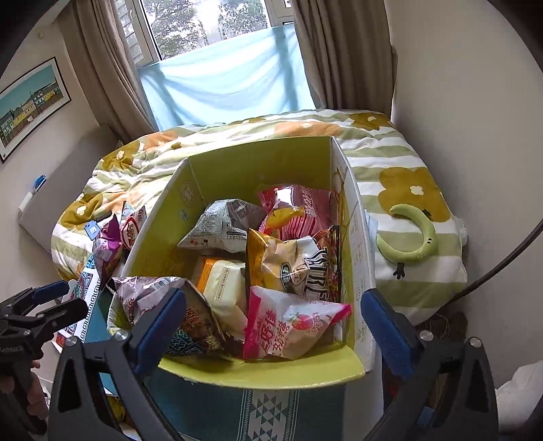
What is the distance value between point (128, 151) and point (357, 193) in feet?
4.65

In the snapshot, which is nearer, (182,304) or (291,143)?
(182,304)

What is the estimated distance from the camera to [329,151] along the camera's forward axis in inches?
11.18

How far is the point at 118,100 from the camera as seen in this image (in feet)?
3.14

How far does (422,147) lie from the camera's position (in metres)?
0.75

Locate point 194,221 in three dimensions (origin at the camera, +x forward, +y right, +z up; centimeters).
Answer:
(32.5, -12.8, 1.5)

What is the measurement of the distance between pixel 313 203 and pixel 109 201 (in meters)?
1.10

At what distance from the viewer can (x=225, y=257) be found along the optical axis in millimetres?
281

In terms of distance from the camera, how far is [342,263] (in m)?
0.22

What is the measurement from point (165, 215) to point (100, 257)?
0.676 feet

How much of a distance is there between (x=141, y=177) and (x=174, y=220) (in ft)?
3.22

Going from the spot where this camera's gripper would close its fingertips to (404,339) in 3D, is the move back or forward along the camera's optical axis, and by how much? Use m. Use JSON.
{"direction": "back", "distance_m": 0.068}

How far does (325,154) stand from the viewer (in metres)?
0.29

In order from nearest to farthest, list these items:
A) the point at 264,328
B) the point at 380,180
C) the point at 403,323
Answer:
the point at 403,323 → the point at 264,328 → the point at 380,180

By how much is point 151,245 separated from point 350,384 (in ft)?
0.94

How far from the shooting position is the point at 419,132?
0.74 meters

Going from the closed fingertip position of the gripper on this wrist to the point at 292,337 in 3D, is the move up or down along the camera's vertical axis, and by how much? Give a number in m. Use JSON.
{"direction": "down", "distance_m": 0.057}

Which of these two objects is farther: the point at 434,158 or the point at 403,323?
the point at 434,158

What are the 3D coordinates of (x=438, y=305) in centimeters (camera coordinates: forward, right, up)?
(38.7, 43.4, -19.6)

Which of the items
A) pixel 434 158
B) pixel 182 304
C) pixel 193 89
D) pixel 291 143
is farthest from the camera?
pixel 193 89

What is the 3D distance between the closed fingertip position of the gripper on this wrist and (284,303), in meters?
0.07

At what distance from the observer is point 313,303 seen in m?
0.18

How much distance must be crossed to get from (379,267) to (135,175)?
4.288 feet

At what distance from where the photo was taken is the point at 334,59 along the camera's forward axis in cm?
84.0

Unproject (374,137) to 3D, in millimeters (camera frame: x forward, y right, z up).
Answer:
(748, 436, 397)

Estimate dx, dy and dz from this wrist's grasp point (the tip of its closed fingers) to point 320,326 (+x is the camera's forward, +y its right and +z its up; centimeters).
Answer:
(3.6, 4.0, -4.8)

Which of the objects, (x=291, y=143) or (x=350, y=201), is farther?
(x=291, y=143)
